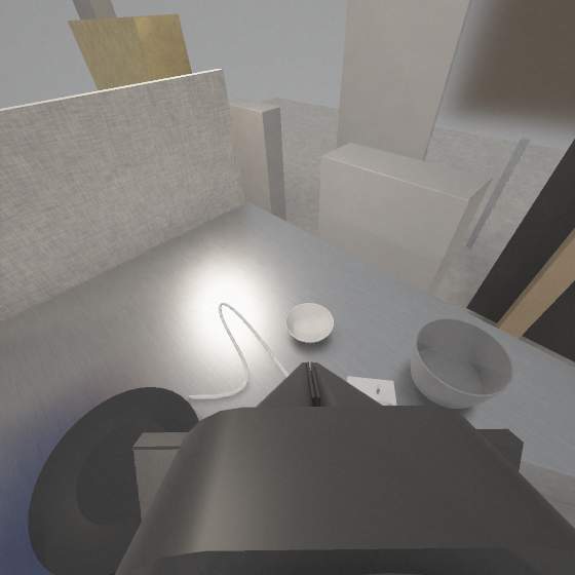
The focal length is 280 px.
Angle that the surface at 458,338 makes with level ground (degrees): 80 deg
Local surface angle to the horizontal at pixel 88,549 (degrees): 14 deg
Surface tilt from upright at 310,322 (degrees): 90 deg
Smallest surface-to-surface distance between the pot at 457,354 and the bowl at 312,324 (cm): 14.1 centimetres
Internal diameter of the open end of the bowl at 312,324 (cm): 9.1 centimetres
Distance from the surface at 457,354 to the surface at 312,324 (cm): 26.6 centimetres
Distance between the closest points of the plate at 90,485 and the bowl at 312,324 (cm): 20.6 centimetres
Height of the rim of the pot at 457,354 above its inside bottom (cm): 7.0 centimetres
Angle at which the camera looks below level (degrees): 45 deg
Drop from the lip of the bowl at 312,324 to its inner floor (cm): 2.0 centimetres
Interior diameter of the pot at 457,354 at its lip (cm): 13.0 centimetres
